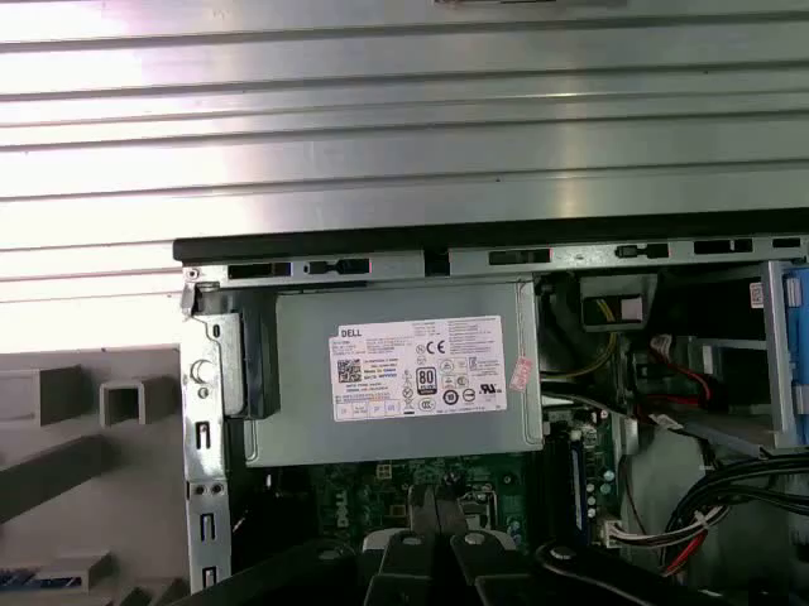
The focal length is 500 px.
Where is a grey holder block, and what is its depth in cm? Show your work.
Pixel: (41, 397)
Opposite edges: (42, 368), (46, 425)
Apparent size = sqrt((46 - 42)^2 + (425 - 368)^2) = 57 px
Physical size ≈ 3.8 cm
Distance = focal length * physical size / apparent size = 500 * 3.8 / 57 = 33.3 cm
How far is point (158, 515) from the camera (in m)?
0.367
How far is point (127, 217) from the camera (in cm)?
37.8
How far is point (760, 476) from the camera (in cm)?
29.6
